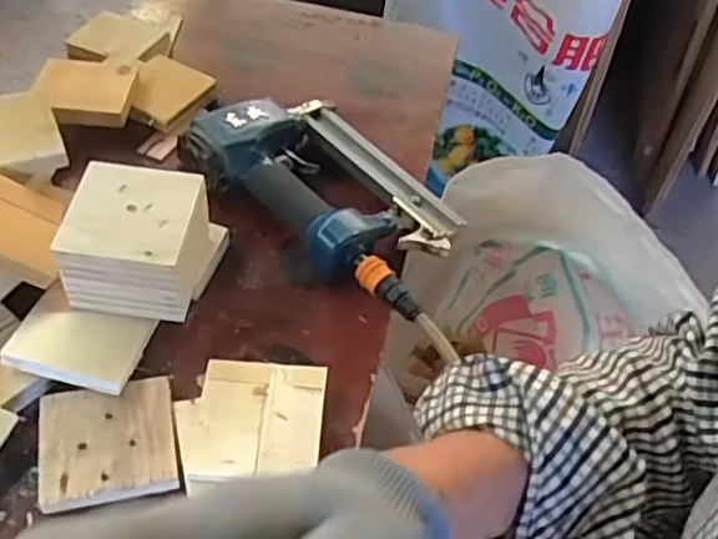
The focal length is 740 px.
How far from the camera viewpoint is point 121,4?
0.847 meters

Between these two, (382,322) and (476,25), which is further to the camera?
(476,25)

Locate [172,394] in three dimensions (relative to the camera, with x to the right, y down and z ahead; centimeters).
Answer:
(-14.0, 9.4, 55.9)

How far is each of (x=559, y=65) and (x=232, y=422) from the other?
31.84 inches

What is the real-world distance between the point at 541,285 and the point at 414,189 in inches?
9.05

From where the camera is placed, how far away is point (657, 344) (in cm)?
40.2

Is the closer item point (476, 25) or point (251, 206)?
point (251, 206)

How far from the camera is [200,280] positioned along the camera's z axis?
2.001 ft

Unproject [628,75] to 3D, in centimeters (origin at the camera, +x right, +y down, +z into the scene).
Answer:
(58.9, -42.3, 162.0)

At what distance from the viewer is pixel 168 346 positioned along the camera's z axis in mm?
585

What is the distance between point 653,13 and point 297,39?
1.007 meters

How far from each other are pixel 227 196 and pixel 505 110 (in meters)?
0.706

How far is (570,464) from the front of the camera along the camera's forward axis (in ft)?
1.078

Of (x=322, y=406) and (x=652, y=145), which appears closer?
(x=322, y=406)

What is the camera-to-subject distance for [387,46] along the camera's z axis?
33.16 inches

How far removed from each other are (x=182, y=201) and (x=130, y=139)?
0.650 feet

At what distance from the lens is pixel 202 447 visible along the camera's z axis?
51.4cm

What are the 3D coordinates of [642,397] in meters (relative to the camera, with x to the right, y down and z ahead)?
(0.139, 0.062, 0.362)

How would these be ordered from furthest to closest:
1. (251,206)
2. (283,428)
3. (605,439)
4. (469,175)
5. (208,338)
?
(469,175) > (251,206) > (208,338) > (283,428) > (605,439)

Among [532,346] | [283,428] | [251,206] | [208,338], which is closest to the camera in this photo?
[283,428]

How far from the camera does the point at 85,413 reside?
1.732 feet

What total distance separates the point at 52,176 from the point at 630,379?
51.6 centimetres

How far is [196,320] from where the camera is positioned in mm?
599
